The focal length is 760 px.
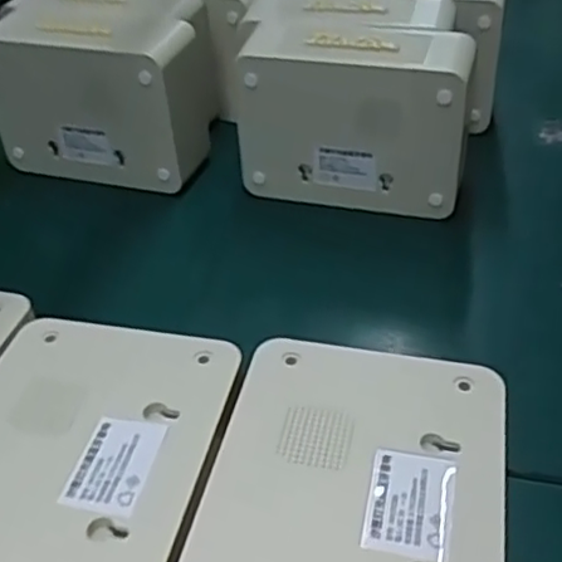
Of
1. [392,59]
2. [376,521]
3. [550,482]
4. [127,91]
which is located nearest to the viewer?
[376,521]

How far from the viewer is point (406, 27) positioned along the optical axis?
45.4cm

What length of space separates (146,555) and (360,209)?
0.29 m

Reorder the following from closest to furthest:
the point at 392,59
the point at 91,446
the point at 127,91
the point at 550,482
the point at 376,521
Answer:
the point at 376,521 → the point at 91,446 → the point at 550,482 → the point at 392,59 → the point at 127,91

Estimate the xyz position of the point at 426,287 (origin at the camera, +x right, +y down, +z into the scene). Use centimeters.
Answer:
(8.8, 0.4, 45.7)

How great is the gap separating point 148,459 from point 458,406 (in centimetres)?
12.0

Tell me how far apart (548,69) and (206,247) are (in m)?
0.33

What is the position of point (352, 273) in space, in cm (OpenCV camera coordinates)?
(4.4, -0.5, 46.8)

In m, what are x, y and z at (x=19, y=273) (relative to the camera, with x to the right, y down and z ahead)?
(-0.169, -0.005, 0.490)

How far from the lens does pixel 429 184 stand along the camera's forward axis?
46.2 centimetres

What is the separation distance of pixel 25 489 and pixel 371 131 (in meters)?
0.28

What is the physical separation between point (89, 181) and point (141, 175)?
1.71 inches

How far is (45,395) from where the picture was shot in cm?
31.0

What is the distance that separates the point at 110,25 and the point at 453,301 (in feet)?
0.91

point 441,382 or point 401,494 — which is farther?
point 441,382

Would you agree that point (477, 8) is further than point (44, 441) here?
Yes

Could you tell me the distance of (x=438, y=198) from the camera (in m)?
0.47

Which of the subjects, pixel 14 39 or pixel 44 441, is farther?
pixel 14 39

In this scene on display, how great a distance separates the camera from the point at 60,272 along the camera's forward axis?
485mm

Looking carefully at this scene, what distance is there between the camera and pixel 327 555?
0.25m

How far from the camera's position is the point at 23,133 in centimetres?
51.8

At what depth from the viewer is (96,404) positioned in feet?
1.00

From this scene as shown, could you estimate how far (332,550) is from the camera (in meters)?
0.25
